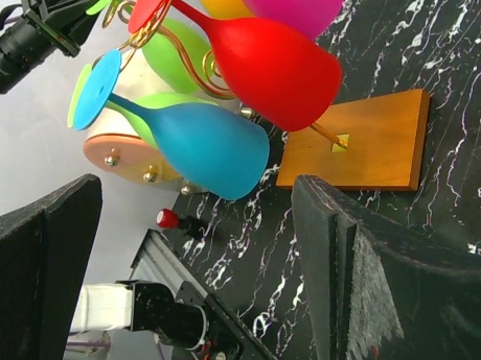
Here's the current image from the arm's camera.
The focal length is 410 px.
Sideways move to line up with the green spoon seen at <160, 53>, please. Use m. Answer in JSON. Positive means left.
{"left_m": 0.060}
Along the approach axis only, how far from the fingertips to the green spoon seen at <160, 53>? Use m. Answer in JSON.
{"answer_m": 0.334}
